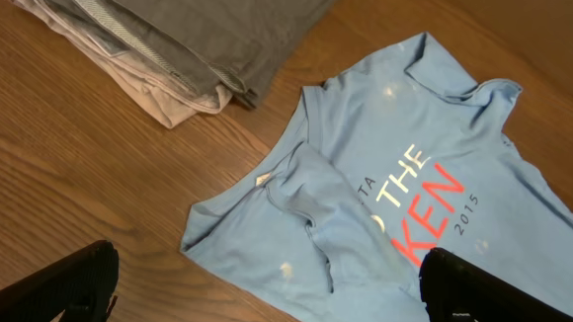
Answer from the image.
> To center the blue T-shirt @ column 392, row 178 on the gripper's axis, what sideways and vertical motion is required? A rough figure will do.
156 mm to the right / 148 mm down
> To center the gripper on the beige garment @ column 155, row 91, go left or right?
Left
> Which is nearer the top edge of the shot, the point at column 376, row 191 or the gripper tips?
The point at column 376, row 191
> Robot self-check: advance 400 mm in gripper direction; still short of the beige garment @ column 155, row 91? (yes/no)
No
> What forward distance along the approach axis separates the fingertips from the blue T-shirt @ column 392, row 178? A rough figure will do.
285 mm
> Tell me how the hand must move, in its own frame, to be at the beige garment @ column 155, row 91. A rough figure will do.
126 mm to the left / 27 mm down / 266 mm forward
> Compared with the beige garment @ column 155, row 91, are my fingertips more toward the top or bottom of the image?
Bottom
